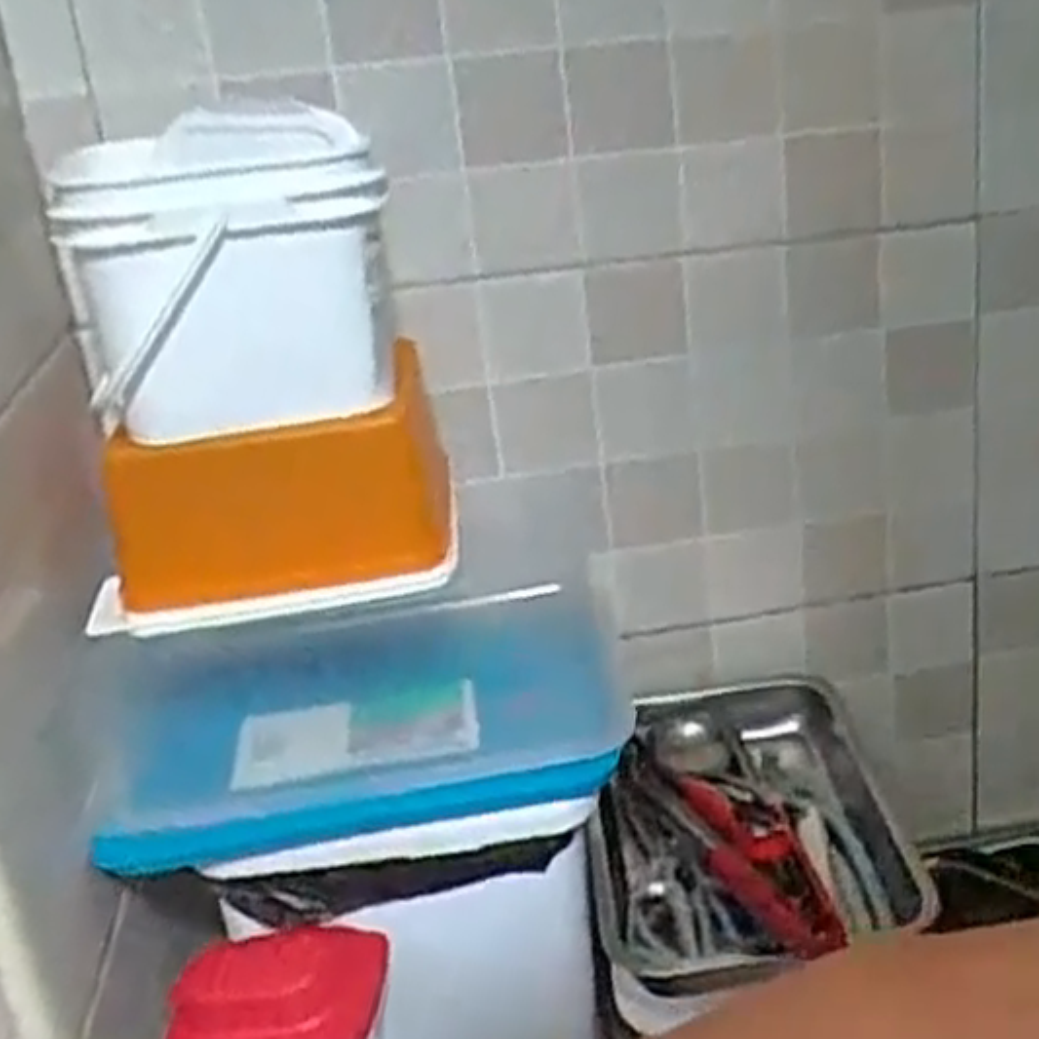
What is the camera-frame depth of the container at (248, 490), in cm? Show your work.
Edges: (109, 525), (447, 454)
True size parallel to the image plane ≈ 21.4 cm
Apparent size = √((447 - 109)² + (525 - 454)²) = 345 px
Focal length ≈ 1340 px
Depth = focal length · true size / apparent size = 1340 · 21.4 / 345 = 83.1 cm
